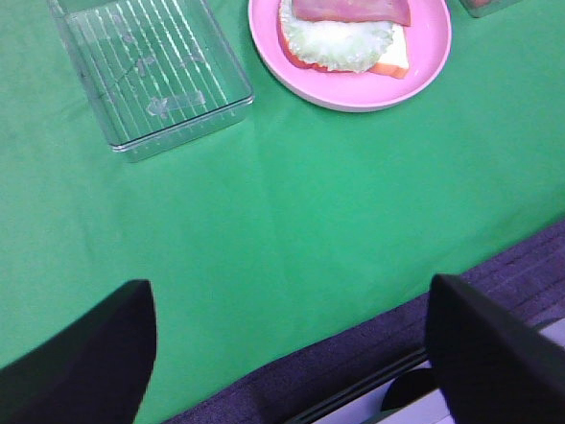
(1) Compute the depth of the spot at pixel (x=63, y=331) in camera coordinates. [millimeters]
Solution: Maybe 93 mm.
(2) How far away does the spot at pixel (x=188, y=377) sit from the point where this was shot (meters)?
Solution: Its depth is about 0.396 m.
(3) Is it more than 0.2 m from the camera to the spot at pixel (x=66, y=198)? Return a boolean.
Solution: true
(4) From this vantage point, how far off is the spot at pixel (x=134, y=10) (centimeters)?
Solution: Depth: 48.1 cm.
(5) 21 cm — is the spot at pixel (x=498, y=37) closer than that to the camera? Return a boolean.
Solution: false
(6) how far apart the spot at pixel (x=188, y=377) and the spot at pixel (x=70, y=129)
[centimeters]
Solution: Straight line: 24.6 cm.
